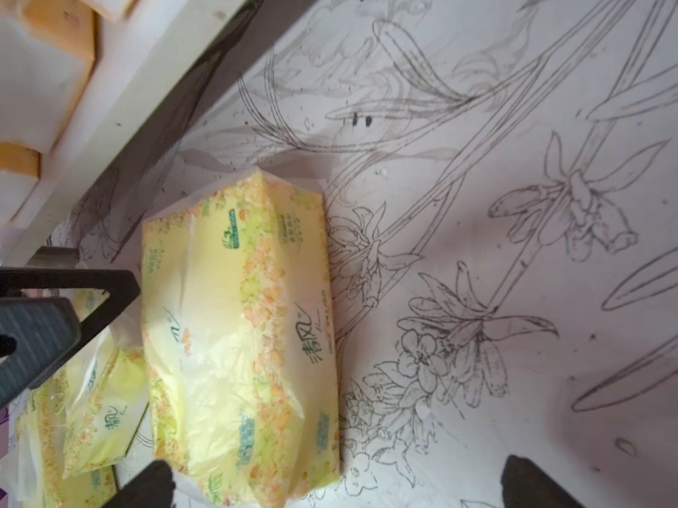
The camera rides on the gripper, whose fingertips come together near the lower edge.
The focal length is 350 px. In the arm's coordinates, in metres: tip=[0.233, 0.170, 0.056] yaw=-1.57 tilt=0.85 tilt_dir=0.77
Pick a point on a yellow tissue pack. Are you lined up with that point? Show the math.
Yellow tissue pack: at (238, 308)
Spot straight below the gripper: (420, 435)
Gap right in the picture ≈ -0.055 m
Gap up in the picture ≈ 0.045 m
Picture right, in the arm's axes = (cos(yaw), sin(yaw)) = (cos(-1.57), sin(-1.57)) = (0.001, -1.000)
Picture up, in the arm's axes = (-sin(yaw), cos(yaw)) = (1.000, 0.001)
Move = gap right × picture right + gap up × picture up = -0.055 × (0.001, -1.000) + 0.045 × (1.000, 0.001) = (0.045, 0.055) m
New position = tip + move = (0.233, 0.170) + (0.045, 0.055) = (0.278, 0.225) m
Distance to move = √(0.045² + 0.055²) = 0.071 m
Lined up (within 0.02 m)? 0.071 ≥ 0.02, so no
